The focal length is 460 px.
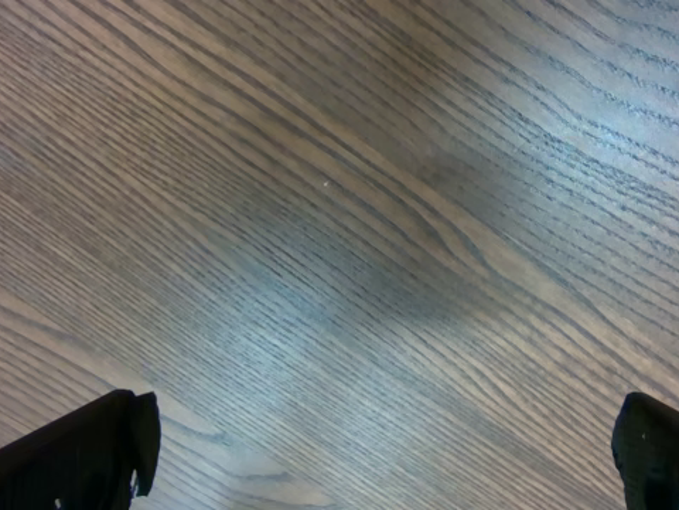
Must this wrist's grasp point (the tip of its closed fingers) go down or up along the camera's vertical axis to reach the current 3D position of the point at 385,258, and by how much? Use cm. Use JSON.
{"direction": "up", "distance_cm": 3.2}

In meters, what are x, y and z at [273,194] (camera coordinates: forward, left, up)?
(0.193, 0.027, 0.025)

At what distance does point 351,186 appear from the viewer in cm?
18.5

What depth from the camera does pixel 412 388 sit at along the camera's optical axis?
0.209 meters

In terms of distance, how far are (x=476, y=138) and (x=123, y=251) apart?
16.2cm

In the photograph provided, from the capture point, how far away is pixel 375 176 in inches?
7.18

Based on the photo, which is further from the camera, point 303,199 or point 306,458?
point 306,458

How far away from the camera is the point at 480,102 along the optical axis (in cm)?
16.6

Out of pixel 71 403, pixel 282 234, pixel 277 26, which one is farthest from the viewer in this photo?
pixel 71 403

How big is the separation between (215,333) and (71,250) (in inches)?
3.06

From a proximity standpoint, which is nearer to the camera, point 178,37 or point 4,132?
point 178,37

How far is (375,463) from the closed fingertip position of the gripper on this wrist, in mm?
148

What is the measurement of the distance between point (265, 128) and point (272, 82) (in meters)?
0.017

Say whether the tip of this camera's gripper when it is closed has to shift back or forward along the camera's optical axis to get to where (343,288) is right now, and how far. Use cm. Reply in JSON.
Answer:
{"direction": "forward", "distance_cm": 10.5}

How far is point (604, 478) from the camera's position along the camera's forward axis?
0.668 ft

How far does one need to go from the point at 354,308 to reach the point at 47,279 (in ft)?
0.494

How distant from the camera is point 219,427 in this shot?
9.35 inches

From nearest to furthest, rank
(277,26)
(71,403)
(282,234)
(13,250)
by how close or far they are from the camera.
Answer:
1. (277,26)
2. (282,234)
3. (13,250)
4. (71,403)

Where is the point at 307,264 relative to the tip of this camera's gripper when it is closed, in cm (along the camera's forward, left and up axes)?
(10.5, 1.9, 3.0)

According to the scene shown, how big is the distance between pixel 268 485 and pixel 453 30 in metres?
0.231

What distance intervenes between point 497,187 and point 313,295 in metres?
0.089

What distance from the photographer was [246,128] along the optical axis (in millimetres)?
187

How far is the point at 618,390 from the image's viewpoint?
0.621 feet

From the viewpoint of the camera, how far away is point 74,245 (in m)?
0.221

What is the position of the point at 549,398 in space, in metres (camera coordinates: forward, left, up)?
(0.197, -0.093, -0.064)

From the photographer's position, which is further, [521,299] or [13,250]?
[13,250]

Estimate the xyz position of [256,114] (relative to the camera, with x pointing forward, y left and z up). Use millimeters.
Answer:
(184, 32, 56)
